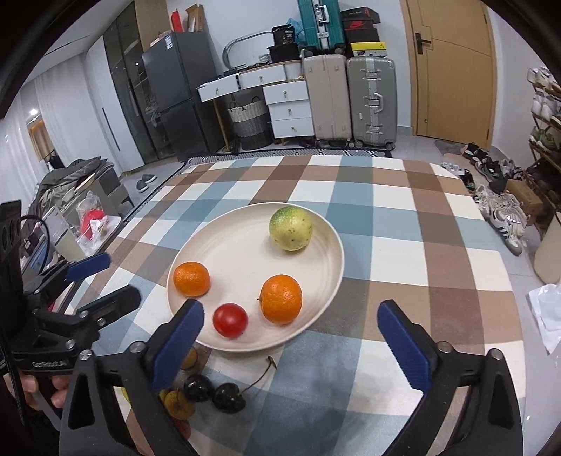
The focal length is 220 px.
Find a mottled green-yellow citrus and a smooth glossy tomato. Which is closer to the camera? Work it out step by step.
Mottled green-yellow citrus: pixel (290, 228), depth ~ 24.7 cm
Smooth glossy tomato: pixel (230, 320), depth ~ 19.1 cm
Depths: 19.1 < 24.7
Closer to the camera: smooth glossy tomato
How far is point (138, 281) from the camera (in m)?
0.289
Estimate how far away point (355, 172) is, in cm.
41.2
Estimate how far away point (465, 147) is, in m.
1.564
